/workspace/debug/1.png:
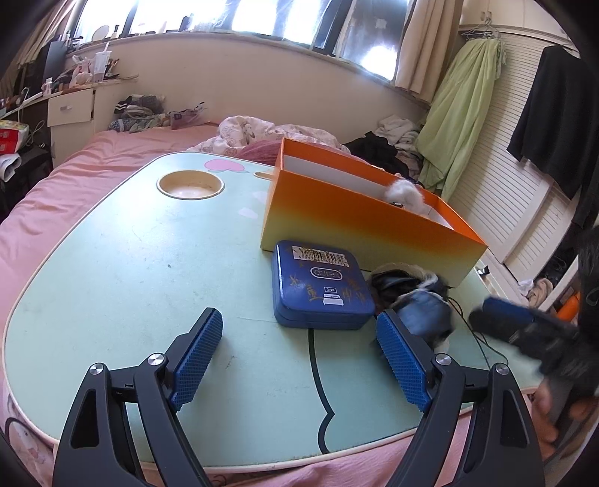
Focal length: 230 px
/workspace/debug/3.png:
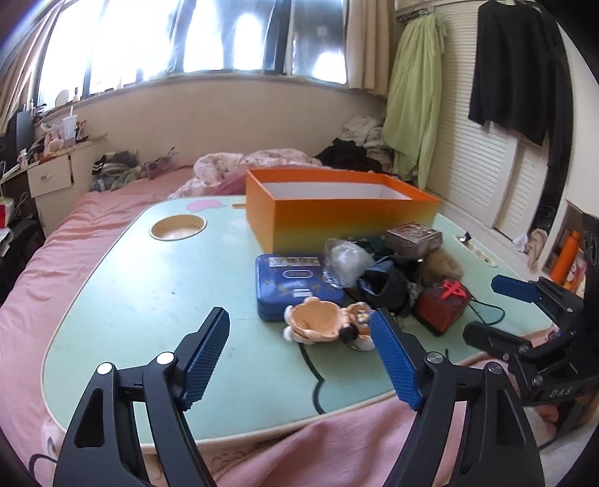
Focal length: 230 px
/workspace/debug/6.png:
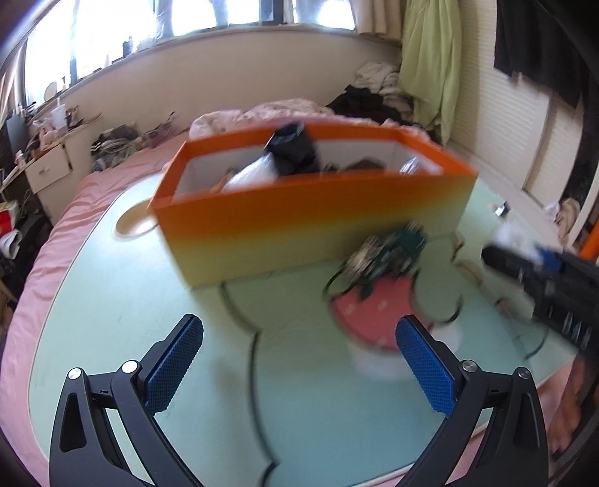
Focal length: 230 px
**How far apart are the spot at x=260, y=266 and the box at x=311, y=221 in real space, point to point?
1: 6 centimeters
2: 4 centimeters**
2

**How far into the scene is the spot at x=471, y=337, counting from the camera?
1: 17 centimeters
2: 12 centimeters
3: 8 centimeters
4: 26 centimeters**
2

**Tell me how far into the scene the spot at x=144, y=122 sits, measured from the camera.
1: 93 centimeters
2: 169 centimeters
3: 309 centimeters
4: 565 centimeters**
1

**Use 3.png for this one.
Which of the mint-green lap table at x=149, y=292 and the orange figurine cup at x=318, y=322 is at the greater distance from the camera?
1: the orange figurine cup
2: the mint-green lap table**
2

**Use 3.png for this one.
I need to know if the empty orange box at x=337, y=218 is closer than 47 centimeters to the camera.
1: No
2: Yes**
2

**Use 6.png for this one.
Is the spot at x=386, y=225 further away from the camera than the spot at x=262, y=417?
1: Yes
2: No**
1

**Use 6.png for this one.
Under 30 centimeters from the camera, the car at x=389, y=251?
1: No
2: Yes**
2

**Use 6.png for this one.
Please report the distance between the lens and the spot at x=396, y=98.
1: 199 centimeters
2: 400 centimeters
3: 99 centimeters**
3

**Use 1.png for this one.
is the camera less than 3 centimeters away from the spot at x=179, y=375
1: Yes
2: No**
2

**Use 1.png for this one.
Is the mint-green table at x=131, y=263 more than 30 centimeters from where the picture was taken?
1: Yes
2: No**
2

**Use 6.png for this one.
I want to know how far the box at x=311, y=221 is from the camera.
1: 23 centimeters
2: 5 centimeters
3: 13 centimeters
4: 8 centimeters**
3

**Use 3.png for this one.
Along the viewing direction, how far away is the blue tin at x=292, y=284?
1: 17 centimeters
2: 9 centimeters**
1

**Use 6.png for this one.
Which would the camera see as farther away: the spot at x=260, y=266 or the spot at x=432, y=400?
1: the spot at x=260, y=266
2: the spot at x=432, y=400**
1

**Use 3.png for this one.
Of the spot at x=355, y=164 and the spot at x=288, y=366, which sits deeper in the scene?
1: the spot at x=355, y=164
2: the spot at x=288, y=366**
1

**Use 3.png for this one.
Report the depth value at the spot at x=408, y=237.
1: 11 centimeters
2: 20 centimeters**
2

